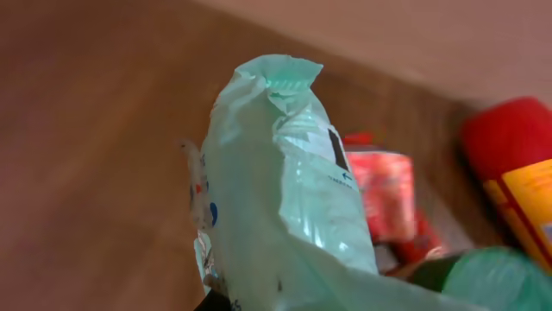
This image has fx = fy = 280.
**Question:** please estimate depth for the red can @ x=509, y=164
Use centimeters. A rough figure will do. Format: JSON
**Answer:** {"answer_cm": 19}

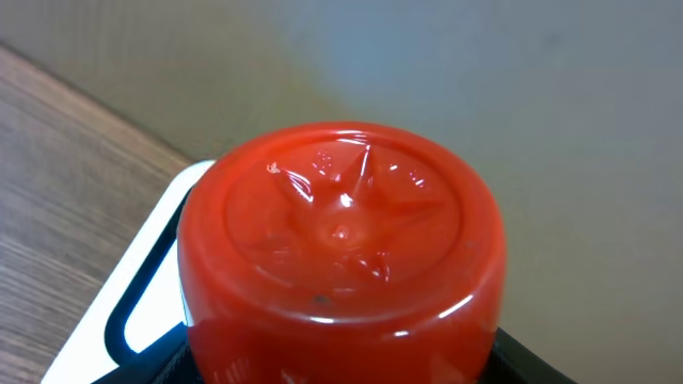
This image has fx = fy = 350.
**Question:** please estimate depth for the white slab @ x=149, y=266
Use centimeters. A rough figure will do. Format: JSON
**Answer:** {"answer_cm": 14}

